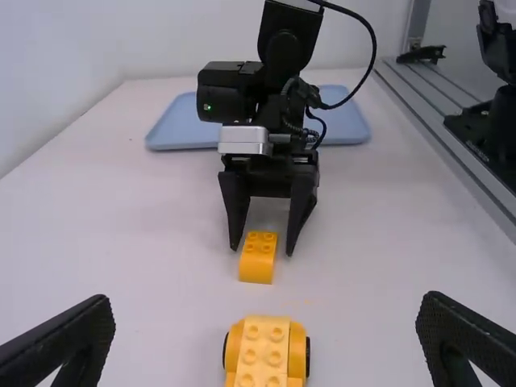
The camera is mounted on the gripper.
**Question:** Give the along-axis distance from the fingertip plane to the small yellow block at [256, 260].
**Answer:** Something like 168 mm.

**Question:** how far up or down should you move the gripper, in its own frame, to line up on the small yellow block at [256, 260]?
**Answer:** It's 110 mm down.

